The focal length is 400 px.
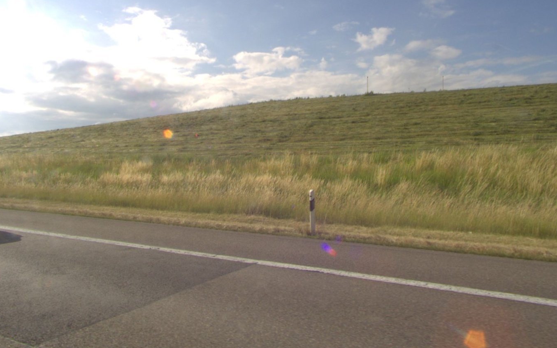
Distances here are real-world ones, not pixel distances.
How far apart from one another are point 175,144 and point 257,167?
74.7 ft

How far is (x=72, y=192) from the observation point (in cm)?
1854

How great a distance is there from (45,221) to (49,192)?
9.57 m

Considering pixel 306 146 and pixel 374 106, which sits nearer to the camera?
pixel 306 146

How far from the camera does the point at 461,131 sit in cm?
3446

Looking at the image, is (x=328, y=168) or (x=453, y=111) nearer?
(x=328, y=168)

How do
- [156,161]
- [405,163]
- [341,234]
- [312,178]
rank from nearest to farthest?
[341,234]
[312,178]
[405,163]
[156,161]

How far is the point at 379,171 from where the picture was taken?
22.2 m

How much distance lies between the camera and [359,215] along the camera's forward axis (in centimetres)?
1241

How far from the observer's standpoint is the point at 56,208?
14.3m

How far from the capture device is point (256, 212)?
13550 millimetres

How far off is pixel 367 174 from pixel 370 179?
1.81 feet

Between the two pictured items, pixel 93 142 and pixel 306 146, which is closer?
pixel 306 146

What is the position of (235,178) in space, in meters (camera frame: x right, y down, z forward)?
(-2.50, 0.25, 23.16)

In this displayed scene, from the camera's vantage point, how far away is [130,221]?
1175 cm

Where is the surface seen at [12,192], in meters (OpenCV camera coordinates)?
(-14.32, 0.95, 20.53)

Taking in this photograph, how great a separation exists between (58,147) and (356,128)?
129 ft

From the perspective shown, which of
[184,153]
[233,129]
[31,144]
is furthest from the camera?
[31,144]

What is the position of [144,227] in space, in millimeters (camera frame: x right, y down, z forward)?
(-3592, 1385, 10559)

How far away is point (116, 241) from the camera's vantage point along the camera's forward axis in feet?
27.5

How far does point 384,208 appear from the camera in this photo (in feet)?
41.2

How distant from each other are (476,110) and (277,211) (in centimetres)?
4008

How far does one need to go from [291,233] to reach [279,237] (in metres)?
0.57
